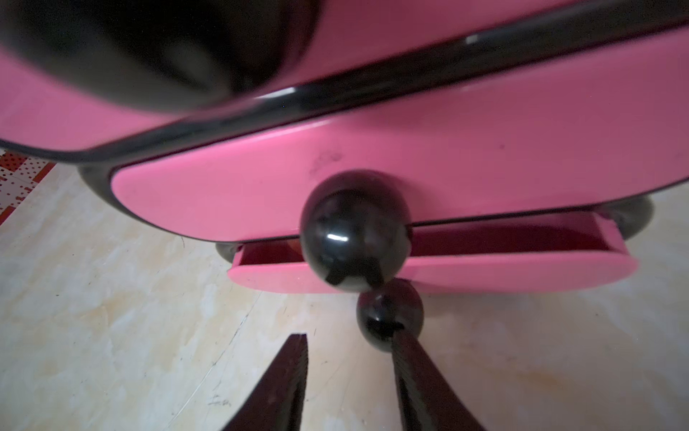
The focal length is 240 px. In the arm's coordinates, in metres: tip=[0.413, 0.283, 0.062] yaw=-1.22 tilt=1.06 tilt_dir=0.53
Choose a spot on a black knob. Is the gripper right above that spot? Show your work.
Black knob: at (388, 307)
Where the gripper would land: (374, 359)
Offset right in the image ≈ 0.017 m
Offset up in the image ≈ 0.014 m
Image right, in the arm's axes = (cos(yaw), sin(yaw)) = (cos(-1.22), sin(-1.22)) = (0.344, -0.939)
Image up, in the arm's axes = (-sin(yaw), cos(yaw)) = (0.939, 0.344)
Move = offset right × image right + offset up × image up = 0.017 × (0.344, -0.939) + 0.014 × (0.939, 0.344) = (0.019, -0.011) m
New position = tip + move = (0.413, 0.283) + (0.019, -0.011) = (0.432, 0.272) m
Distance to move = √(0.019² + (-0.011)²) = 0.022 m
Lined up (within 0.02 m)? 0.022 ≥ 0.02, so no
